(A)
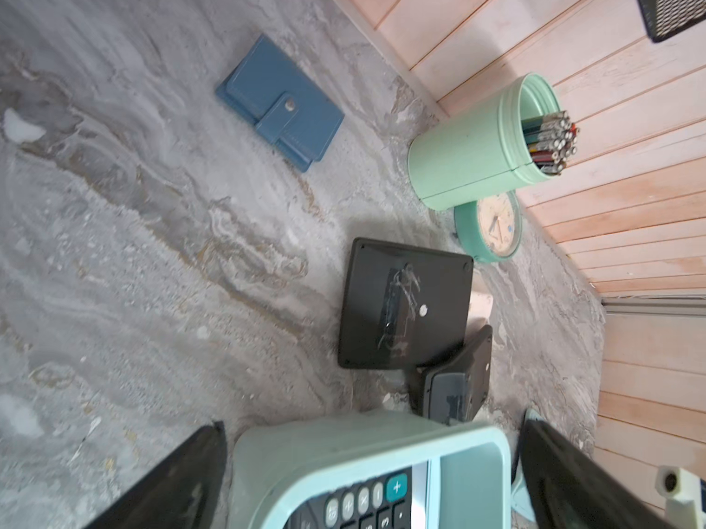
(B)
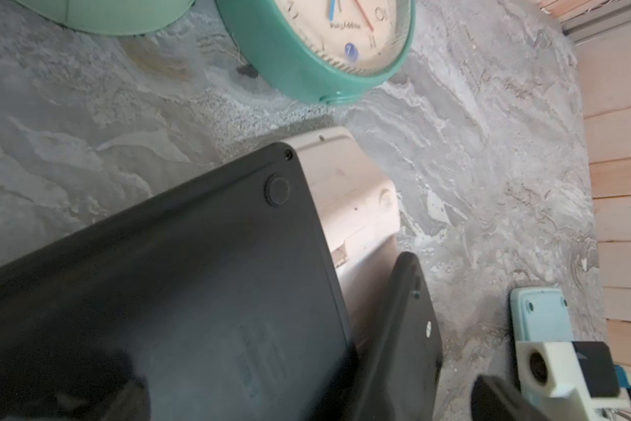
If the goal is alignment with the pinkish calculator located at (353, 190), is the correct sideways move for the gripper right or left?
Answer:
right
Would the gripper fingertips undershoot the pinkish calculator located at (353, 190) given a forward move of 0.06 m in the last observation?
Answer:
yes
